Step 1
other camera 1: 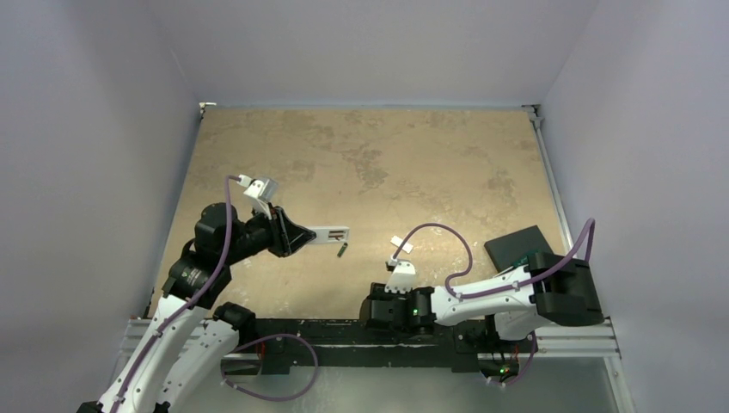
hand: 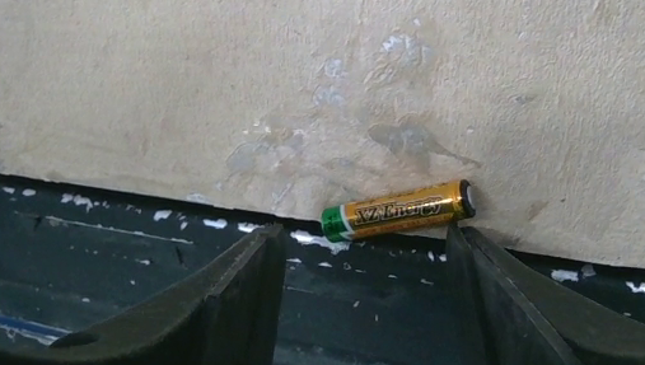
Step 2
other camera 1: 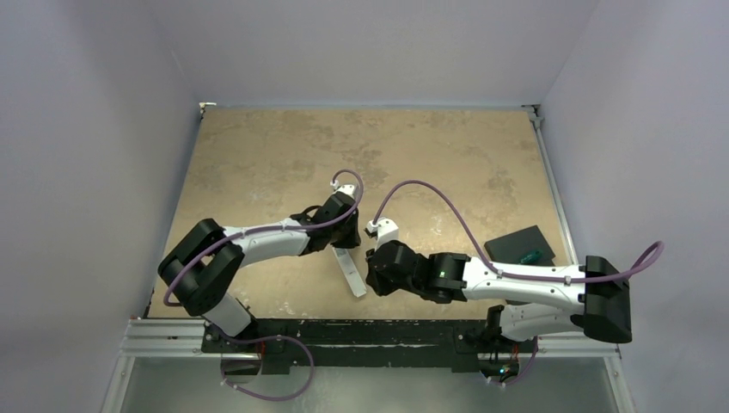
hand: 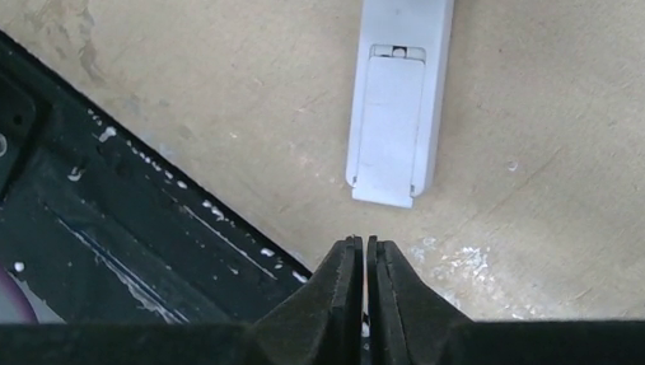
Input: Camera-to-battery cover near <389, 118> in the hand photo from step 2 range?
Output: Roughly 8.9 in.
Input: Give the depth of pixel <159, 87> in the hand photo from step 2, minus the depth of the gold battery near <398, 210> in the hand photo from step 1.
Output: 5.6 in.
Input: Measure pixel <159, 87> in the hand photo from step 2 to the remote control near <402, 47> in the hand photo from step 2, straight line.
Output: Roughly 5.4 in.
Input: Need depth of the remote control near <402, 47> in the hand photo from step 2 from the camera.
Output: Roughly 8.7 in.
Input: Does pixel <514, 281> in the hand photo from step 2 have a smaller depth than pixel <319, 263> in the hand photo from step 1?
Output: Nope.
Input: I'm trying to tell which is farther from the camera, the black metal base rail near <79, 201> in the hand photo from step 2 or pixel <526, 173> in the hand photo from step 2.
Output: The black metal base rail near <79, 201> in the hand photo from step 2.
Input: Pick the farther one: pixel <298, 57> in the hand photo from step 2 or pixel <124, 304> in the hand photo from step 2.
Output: Pixel <124, 304> in the hand photo from step 2.
